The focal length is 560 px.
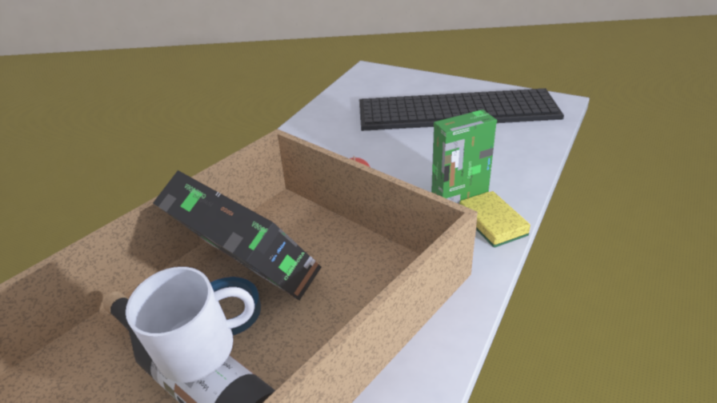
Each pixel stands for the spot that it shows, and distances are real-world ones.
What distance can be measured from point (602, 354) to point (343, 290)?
106.9 cm

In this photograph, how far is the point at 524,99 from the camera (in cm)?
126.3

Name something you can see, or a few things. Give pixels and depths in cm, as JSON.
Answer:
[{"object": "box", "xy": [239, 233], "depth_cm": 72.0}, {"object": "mug", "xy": [174, 310], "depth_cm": 66.8}, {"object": "keyboard", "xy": [457, 105], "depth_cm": 125.6}, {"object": "sponge", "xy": [497, 219], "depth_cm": 91.3}]

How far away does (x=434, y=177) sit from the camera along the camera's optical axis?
951mm

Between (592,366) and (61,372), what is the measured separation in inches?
52.46

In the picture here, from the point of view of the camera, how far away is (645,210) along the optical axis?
2.077 meters

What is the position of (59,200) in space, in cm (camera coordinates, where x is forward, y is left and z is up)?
(230.9, 122.3, 0.5)

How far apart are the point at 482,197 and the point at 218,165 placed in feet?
1.453

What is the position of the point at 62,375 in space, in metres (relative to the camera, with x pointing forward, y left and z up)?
(0.733, 0.384, -0.226)

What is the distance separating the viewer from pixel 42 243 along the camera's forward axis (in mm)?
2090

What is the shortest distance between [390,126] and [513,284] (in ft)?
1.604

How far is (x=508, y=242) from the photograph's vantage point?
0.901 meters

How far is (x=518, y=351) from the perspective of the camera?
1601 millimetres

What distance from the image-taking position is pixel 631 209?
2.085m

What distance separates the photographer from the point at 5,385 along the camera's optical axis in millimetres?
725

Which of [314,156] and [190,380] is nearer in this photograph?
[190,380]

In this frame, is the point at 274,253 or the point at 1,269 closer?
the point at 274,253

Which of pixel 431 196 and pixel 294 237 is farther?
pixel 294 237
